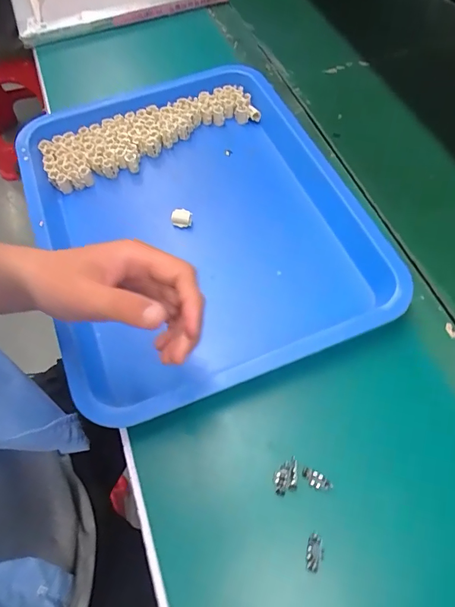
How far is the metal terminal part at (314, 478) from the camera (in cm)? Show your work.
Edge pixels: (301, 472), (331, 487)
Real span ≈ 2.9 cm
Span in the image = sqrt((331 - 301)^2 + (487 - 472)^2) = 34 px
Focal length ≈ 410 px
Depth = focal length * real span / span in the image = 410 * 2.9 / 34 = 35.0 cm
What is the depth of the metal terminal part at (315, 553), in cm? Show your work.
Edge pixels: (317, 533), (312, 572)
Real span ≈ 3.1 cm
Span in the image = sqrt((317 - 312)^2 + (572 - 533)^2) = 39 px
Depth = focal length * real span / span in the image = 410 * 3.1 / 39 = 32.6 cm
